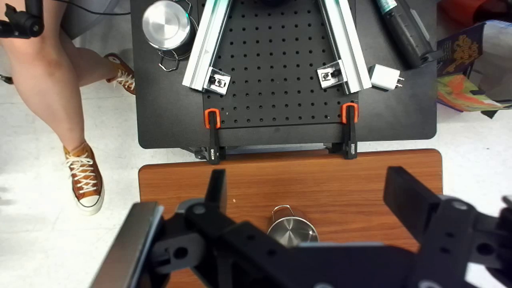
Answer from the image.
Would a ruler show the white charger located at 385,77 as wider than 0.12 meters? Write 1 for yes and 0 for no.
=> 0
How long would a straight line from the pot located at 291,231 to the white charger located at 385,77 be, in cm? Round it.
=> 35 centimeters
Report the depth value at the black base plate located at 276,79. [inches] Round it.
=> 23 inches
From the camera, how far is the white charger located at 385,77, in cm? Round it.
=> 56 centimeters
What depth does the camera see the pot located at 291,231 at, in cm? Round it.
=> 57 centimeters
